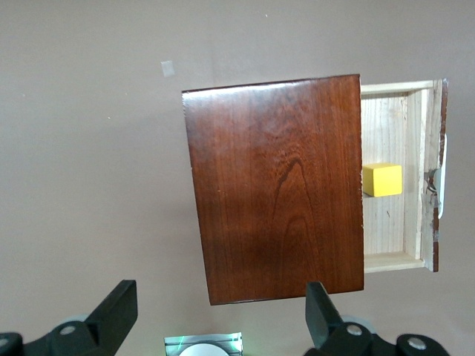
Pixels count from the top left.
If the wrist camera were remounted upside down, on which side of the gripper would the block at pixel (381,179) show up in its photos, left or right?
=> left
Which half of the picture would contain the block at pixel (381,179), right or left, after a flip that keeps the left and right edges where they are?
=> right
